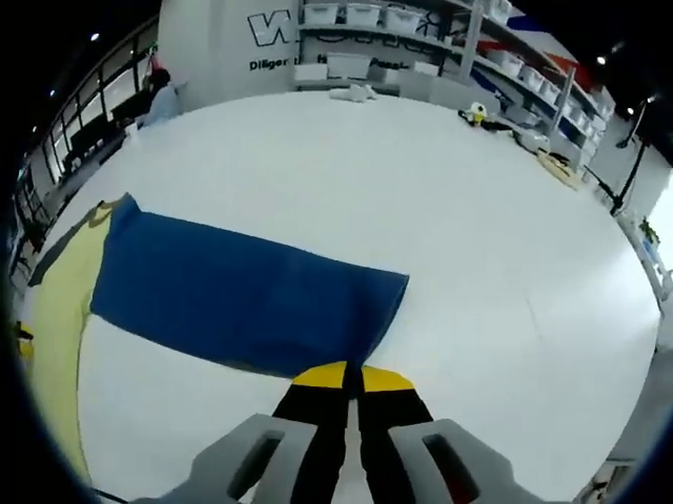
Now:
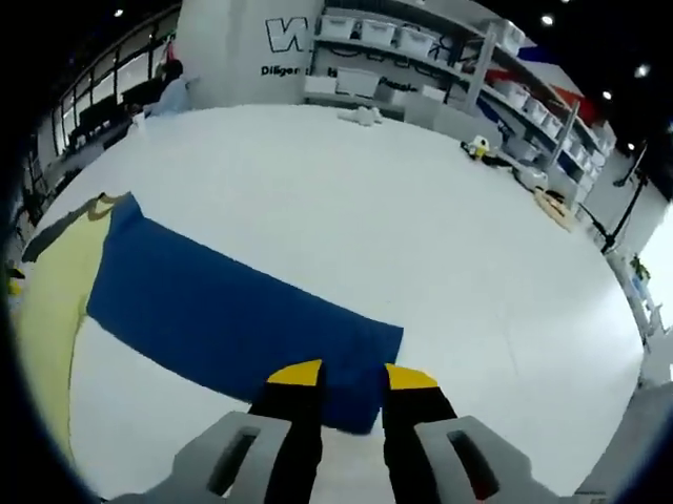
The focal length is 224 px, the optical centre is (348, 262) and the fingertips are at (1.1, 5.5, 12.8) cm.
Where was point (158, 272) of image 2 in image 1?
[159, 258]
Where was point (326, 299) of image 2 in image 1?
[333, 259]
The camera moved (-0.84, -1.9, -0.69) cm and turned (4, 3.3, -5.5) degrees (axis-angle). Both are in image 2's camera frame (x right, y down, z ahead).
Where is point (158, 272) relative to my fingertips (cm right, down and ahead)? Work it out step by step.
Match in image 1: (159, 258)
Lens distortion: large, but it has little effect on this depth
Without the rotation = (159, 258) rotated by (-4, -3.3, 5.5) degrees = (137, 254)
Disparity in x = 137 - 158 = -21 px
Pixels from centre = 137 - 348 = -211 px
Depth = (focal length * move right - pixels from centre * move ahead) / disparity = (224 * (-0.84) - (-211) * (-0.69)) / (-21) = (-188.16 - 145.59) / (-21) = -333.75 / (-21) = 15.9 cm
Right of the camera: about -18.6 cm
Down from the camera: about 0.9 cm
From the fingertips = (right, down, depth) - fingertips = (-18.6, 0.9, 15.9) - (1.1, 5.5, 12.8) = (-19.7, -4.6, 3.1) cm
Is that point where the fingertips would close? no
